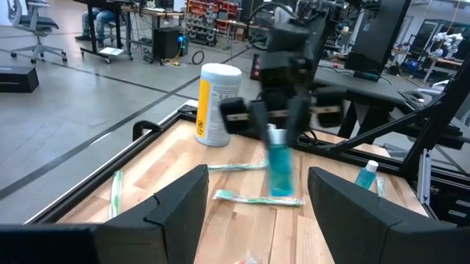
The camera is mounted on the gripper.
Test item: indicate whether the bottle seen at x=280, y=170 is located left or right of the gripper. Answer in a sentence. Aligning the TCP with the bottle seen at x=280, y=170 requires a shift to the right.
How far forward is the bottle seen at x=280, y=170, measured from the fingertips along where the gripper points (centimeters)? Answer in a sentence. The fingertips would draw level with the bottle seen at x=280, y=170 after a forward move of 18.3 centimeters.
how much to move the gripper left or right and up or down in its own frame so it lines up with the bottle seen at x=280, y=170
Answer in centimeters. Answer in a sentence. In gripper coordinates, pointing the fingers straight at the bottle seen at x=280, y=170 calls for a shift of 4.7 centimeters right and 9.6 centimeters down.
